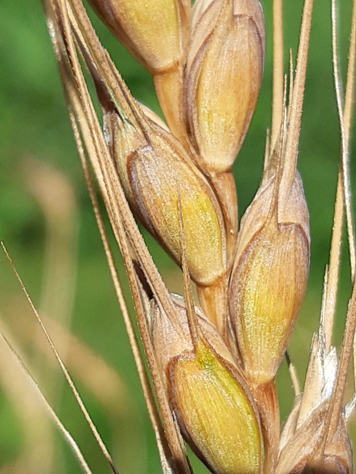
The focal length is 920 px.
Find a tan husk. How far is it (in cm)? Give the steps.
Location: (269, 278)
Edges: (256, 383), (277, 173)
Size in the image = sqrt((277 - 256)^2 + (383 - 173)^2) = 211 px
True size ≈ 1.1 cm
Distance = focal length * true size / size in the image = 920 * 1.1 / 211 = 4.8 cm
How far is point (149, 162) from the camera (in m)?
0.049
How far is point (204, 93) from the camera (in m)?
0.050
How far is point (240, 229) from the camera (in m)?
0.052
